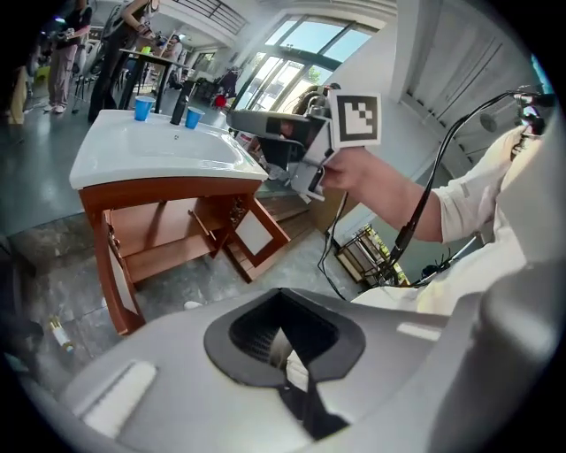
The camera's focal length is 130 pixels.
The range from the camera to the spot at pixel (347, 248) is 220.3 centimetres.
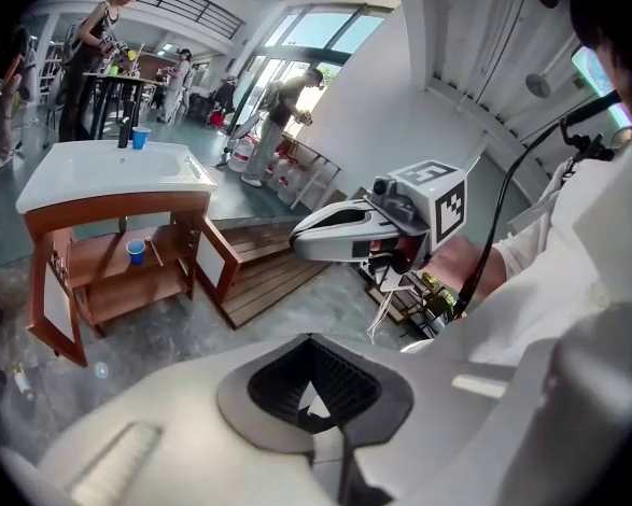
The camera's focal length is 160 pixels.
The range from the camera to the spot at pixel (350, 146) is 205.2 centimetres.
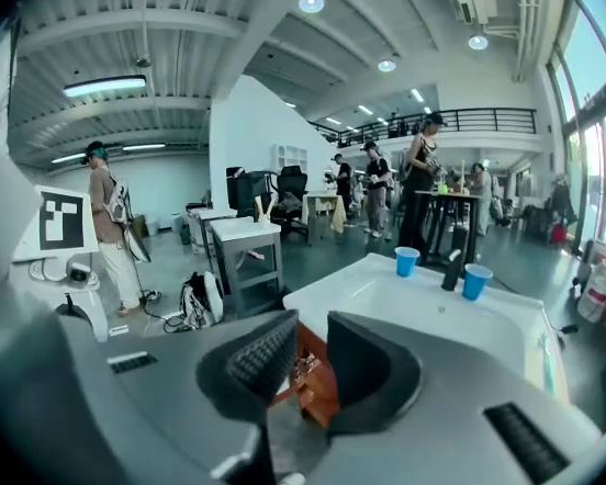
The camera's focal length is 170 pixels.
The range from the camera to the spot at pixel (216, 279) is 131.4 centimetres.
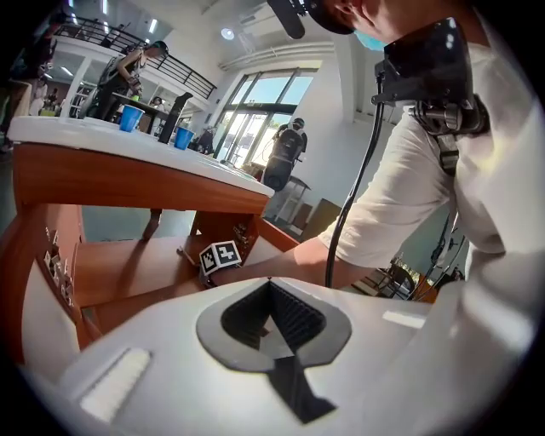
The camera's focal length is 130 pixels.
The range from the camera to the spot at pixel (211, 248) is 29.2 centimetres.
